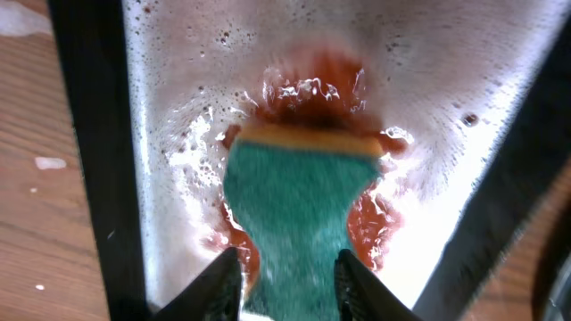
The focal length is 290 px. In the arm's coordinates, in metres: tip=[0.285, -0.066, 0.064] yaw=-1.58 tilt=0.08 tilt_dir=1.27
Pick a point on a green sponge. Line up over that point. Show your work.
Green sponge: at (300, 172)
Going straight down, the gripper lands at: (293, 201)
Error right in the image ≈ 0.003 m
Error up in the image ≈ 0.014 m
Image right, in the arm's axes = (cos(yaw), sin(yaw)) = (cos(-1.58), sin(-1.58)) = (-0.009, -1.000)
Image up, in the arm's axes = (-sin(yaw), cos(yaw)) = (1.000, -0.009)
Move = error right * image right + error up * image up = 0.003 * (-0.009, -1.000) + 0.014 * (1.000, -0.009) = (0.014, -0.003) m
New position = tip + move = (0.285, -0.066) + (0.014, -0.003) = (0.299, -0.069) m
Length of the move = sqrt(0.014^2 + (-0.003)^2) = 0.014 m
Lined up before moving (within 0.02 m)? 0.014 < 0.02, so yes
